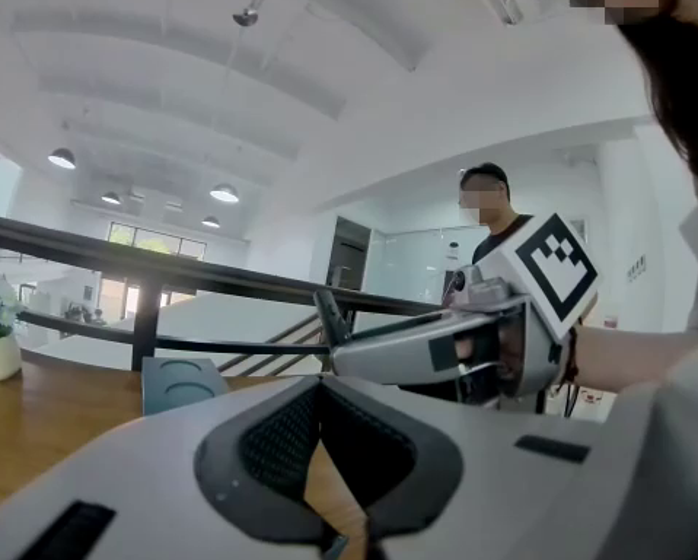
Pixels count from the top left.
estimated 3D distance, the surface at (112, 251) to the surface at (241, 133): 4.13m
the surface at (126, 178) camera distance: 3.35m
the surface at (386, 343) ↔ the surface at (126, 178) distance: 6.68m
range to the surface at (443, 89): 1.70m
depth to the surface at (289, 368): 2.30m
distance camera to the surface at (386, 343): 0.13m
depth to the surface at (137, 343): 0.39m
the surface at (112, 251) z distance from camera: 0.34m
